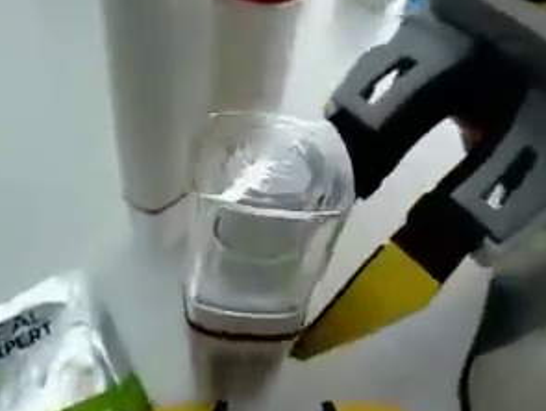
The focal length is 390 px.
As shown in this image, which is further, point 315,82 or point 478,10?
point 315,82

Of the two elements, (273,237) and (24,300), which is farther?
(24,300)

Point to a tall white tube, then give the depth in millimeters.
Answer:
(158, 0), 107 millimeters

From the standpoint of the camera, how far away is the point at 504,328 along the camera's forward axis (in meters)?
0.19

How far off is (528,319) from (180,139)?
20.4 centimetres

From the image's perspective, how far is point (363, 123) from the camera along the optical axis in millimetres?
125

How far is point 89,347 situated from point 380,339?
134mm

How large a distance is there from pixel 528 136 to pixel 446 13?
53mm

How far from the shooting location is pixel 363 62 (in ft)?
0.44

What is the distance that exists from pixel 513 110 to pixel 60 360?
202 millimetres

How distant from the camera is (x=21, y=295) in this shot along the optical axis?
158 millimetres

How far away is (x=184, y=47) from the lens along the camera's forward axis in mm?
127

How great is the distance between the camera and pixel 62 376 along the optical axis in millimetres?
134

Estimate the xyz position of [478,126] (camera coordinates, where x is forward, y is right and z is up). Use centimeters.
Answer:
(14.0, 8.2, 3.2)

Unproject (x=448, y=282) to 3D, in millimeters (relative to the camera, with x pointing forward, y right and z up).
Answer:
(210, 103, -43)

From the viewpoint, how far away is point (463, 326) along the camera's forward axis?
0.621ft

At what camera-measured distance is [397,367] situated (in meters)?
0.17

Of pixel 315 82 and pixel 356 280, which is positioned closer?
pixel 356 280
